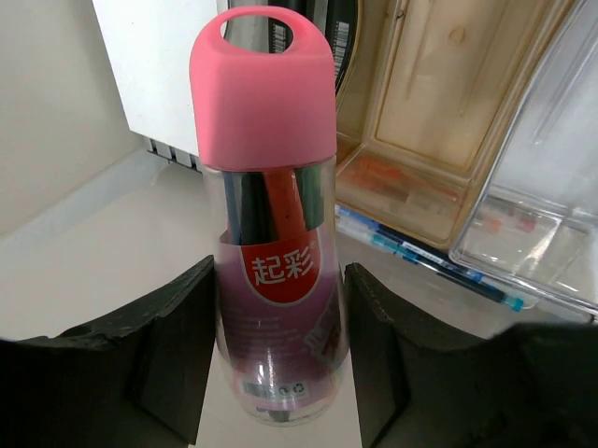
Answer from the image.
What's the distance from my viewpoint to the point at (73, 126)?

34.9 cm

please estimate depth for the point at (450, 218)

19.6 cm

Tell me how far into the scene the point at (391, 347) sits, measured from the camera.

7.6 cm

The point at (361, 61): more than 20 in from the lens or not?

no

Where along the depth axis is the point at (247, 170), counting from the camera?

10.7 cm

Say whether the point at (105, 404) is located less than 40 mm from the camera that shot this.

no

